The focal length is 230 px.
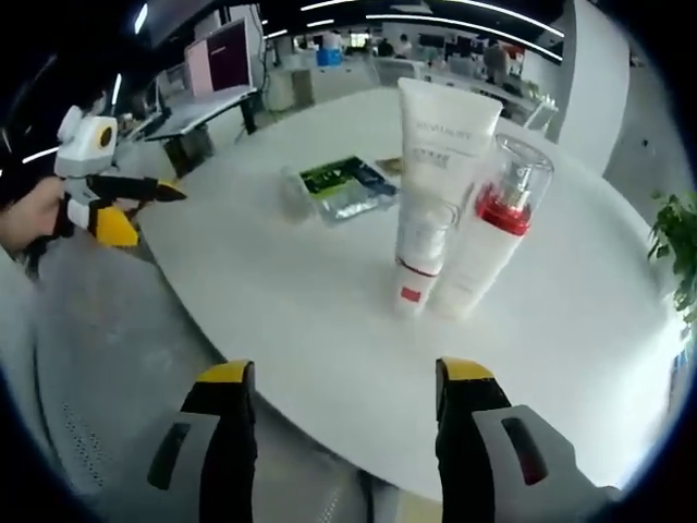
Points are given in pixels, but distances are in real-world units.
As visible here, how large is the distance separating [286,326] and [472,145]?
0.214m

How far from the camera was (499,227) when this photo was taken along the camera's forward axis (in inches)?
4.59

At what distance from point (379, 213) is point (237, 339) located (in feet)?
0.766

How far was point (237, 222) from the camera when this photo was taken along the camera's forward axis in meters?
0.317

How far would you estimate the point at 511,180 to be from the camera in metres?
0.100

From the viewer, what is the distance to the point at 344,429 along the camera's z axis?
154 millimetres

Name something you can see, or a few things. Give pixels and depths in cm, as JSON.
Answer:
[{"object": "flat packet", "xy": [346, 187], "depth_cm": 34.0}]

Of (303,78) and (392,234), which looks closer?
(392,234)

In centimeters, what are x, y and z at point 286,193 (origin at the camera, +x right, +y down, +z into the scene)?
(-9.2, -11.1, 35.0)

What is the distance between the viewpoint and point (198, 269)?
268 millimetres

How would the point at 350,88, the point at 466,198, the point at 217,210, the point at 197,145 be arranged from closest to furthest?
the point at 466,198
the point at 217,210
the point at 197,145
the point at 350,88

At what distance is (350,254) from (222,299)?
157 millimetres

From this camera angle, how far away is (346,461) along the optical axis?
0.137 m

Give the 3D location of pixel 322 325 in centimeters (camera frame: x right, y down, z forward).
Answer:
(-2.0, 5.9, 21.5)

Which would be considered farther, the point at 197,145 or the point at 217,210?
the point at 197,145

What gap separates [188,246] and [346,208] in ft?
0.808

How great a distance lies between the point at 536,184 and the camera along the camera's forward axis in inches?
3.60

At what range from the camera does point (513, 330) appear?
0.620ft
